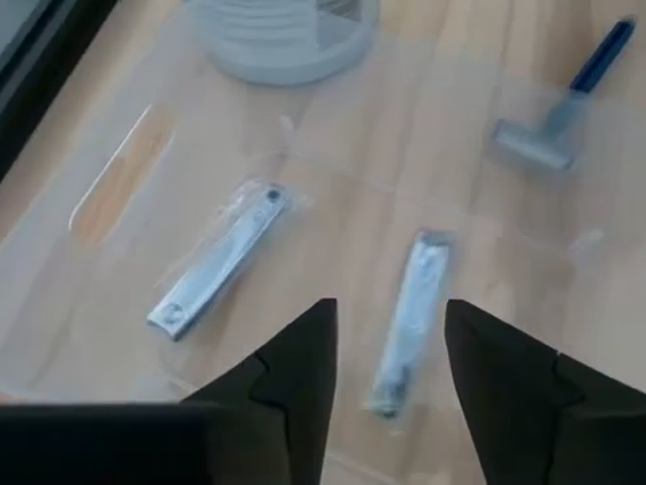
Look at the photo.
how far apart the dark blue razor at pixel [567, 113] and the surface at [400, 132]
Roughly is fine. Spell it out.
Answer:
Nine centimetres
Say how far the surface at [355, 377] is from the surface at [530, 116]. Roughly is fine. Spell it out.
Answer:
Sixteen centimetres
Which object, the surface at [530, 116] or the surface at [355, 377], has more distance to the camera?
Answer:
The surface at [530, 116]
